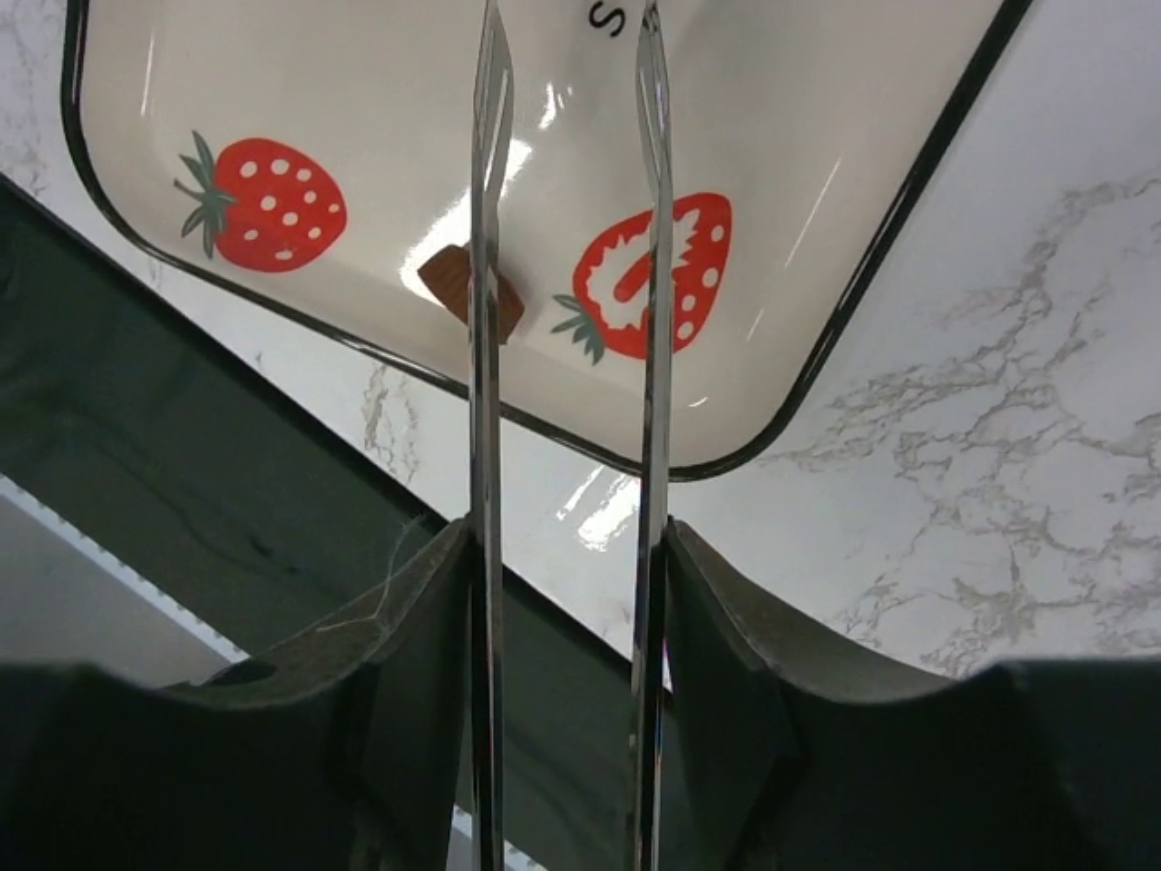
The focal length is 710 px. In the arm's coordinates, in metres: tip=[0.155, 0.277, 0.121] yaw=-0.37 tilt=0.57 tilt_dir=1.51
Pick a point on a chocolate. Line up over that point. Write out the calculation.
Chocolate: at (445, 273)
Where the gripper would land: (628, 400)
Offset right in the image ≈ -0.058 m
Offset up in the image ≈ 0.044 m
Image right, in the arm's axes = (cos(yaw), sin(yaw)) = (cos(-0.37), sin(-0.37)) = (0.932, -0.362)
Image up, in the arm's axes = (-sin(yaw), cos(yaw)) = (0.362, 0.932)
Move = offset right * image right + offset up * image up = -0.058 * (0.932, -0.362) + 0.044 * (0.362, 0.932) = (-0.038, 0.062) m
New position = tip + move = (0.155, 0.277) + (-0.038, 0.062) = (0.117, 0.339) m
Length of the move = sqrt((-0.038)^2 + 0.062^2) = 0.073 m
Already lined up (within 0.02 m)? 0.073 >= 0.02, so no
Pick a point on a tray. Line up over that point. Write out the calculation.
Tray: at (273, 144)
Where the gripper would land: (628, 400)
Offset right in the image ≈ -0.124 m
Offset up in the image ≈ 0.086 m
Image right, in the arm's axes = (cos(yaw), sin(yaw)) = (cos(-0.37), sin(-0.37)) = (0.932, -0.362)
Image up, in the arm's axes = (-sin(yaw), cos(yaw)) = (0.362, 0.932)
Move = offset right * image right + offset up * image up = -0.124 * (0.932, -0.362) + 0.086 * (0.362, 0.932) = (-0.084, 0.125) m
New position = tip + move = (0.155, 0.277) + (-0.084, 0.125) = (0.071, 0.402) m
Length of the move = sqrt((-0.084)^2 + 0.125^2) = 0.151 m
Already lined up (within 0.02 m)? 0.151 >= 0.02, so no
